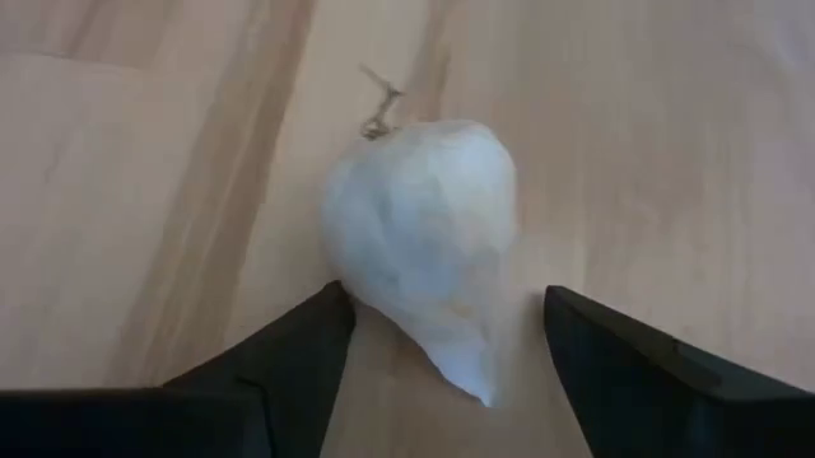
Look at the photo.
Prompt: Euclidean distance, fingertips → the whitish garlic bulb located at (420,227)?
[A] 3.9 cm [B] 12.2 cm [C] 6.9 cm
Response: A

